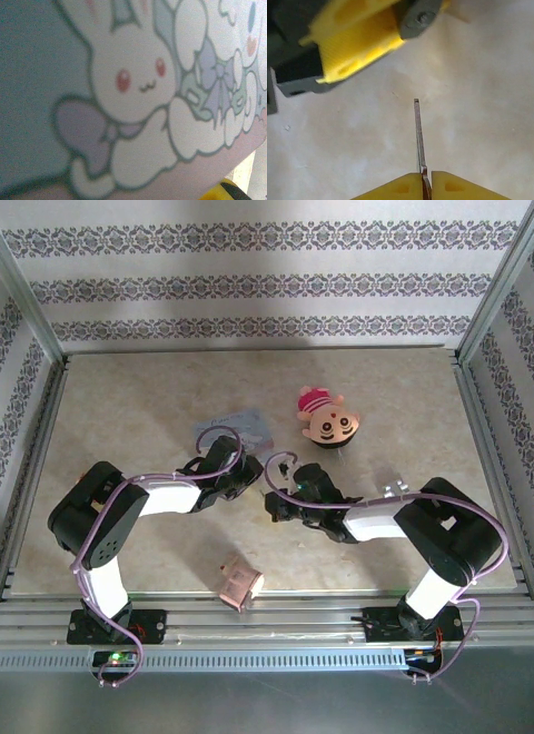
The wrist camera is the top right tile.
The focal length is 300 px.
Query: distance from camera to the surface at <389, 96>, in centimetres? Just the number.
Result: 15.0
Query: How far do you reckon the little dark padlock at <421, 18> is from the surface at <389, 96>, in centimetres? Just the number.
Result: 5.8
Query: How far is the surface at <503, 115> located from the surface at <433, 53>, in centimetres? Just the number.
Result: 4.5
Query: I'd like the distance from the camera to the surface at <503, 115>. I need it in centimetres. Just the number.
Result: 11.2
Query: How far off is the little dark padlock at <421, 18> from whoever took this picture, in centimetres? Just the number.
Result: 10.0
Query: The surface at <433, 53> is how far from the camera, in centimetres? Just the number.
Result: 13.8
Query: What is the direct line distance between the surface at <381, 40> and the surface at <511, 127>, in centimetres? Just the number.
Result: 5.8
